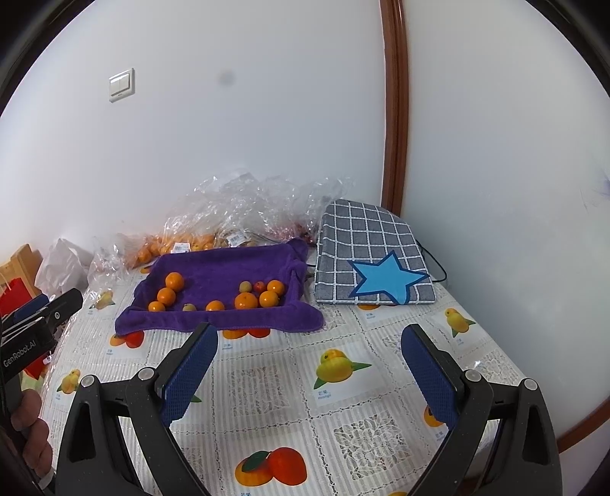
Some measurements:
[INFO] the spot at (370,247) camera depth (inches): 20.7
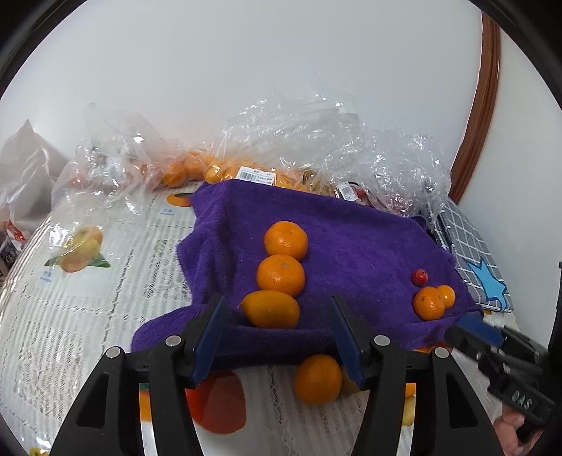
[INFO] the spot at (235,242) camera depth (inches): 8.7
